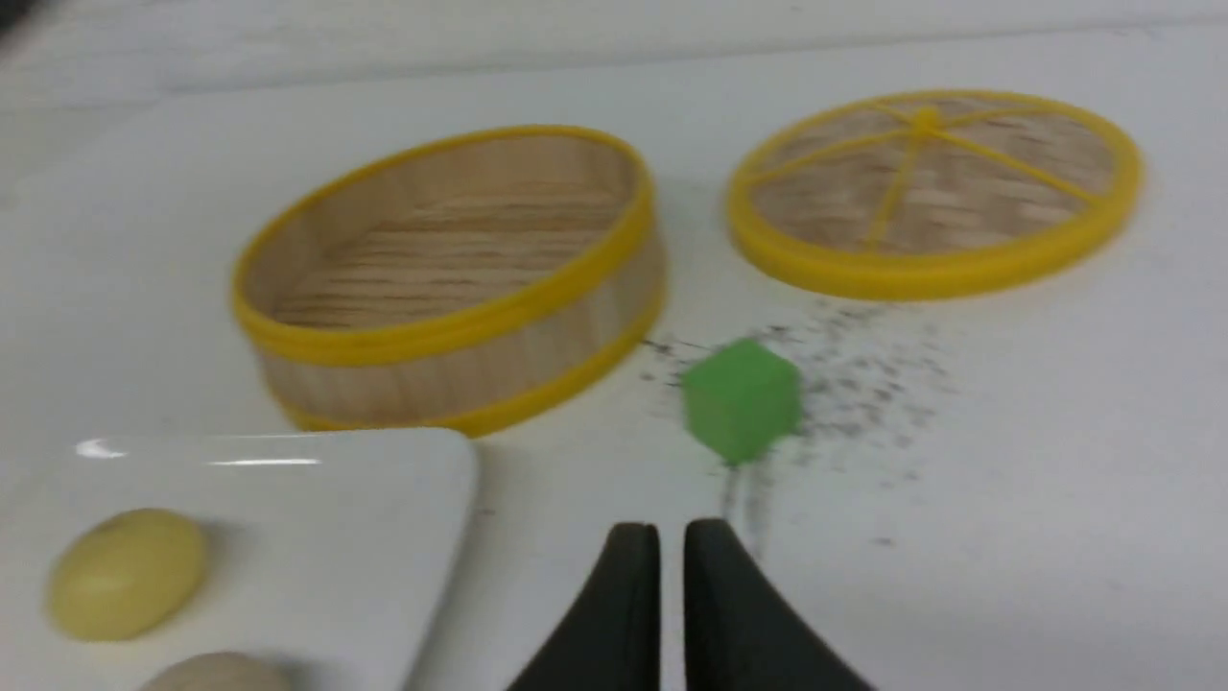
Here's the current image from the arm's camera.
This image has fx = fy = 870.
Which is nearer the left edge of the frame, the green cube at <743, 382> or the woven lid at <935, 193>? Answer in JSON.
Answer:
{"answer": "the green cube"}
Cropping away the half of the image without the part of the white plate at <334, 512>, which half would be kept, left or right? Answer in JSON.
Answer:
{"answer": "left"}
To bring the green cube at <743, 382> into the middle of the view after focusing on the woven lid at <935, 193>, should I tell the operator to pan right or left? Answer in JSON.
Answer:
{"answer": "left"}
